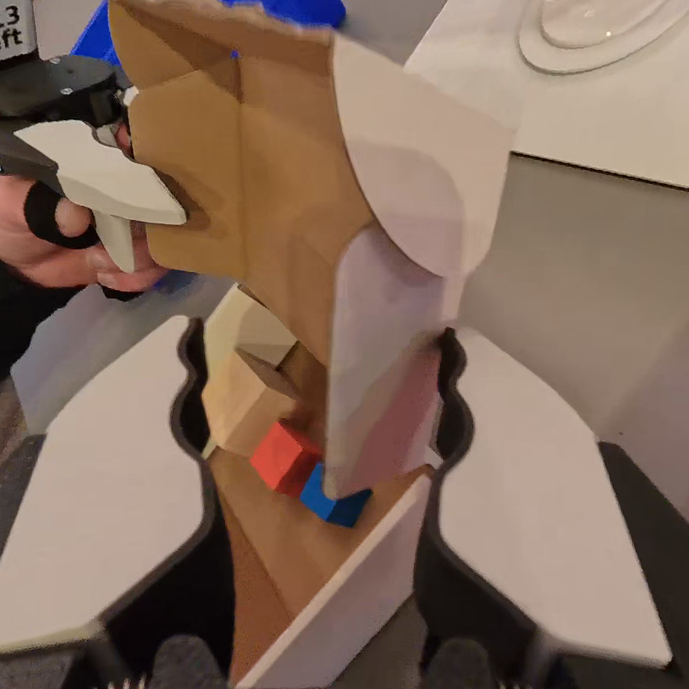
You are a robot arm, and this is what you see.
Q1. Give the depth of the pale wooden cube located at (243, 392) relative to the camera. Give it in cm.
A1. 26.0 cm.

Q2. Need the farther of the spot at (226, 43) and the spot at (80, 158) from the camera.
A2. The spot at (80, 158).

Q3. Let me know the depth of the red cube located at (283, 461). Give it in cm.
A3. 24.4 cm.

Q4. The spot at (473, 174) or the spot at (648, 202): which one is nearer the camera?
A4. The spot at (473, 174).

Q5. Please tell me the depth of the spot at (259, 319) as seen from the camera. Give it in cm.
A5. 27.5 cm.

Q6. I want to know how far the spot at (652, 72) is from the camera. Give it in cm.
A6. 24.4 cm.

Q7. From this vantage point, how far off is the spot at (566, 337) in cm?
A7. 22.2 cm.

